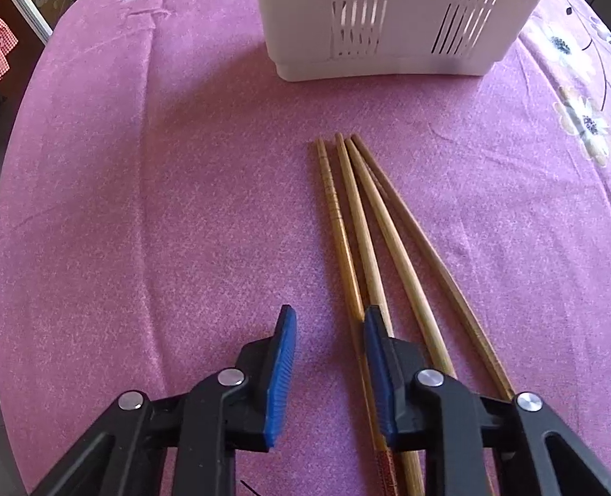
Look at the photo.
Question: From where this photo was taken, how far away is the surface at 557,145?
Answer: 14.9 centimeters

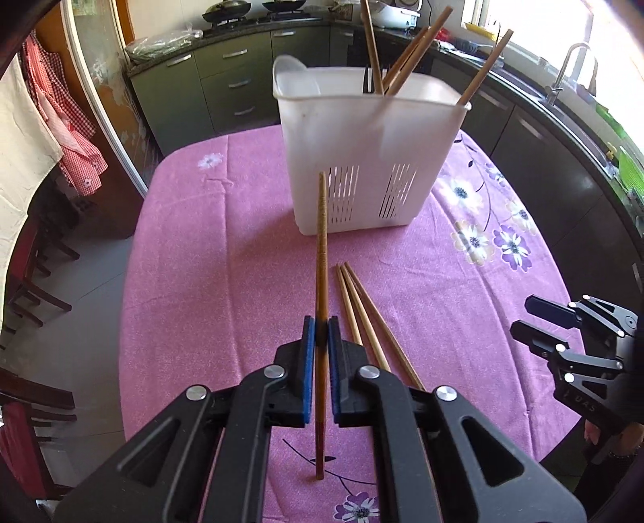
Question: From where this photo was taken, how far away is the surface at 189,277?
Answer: 24.1 centimeters

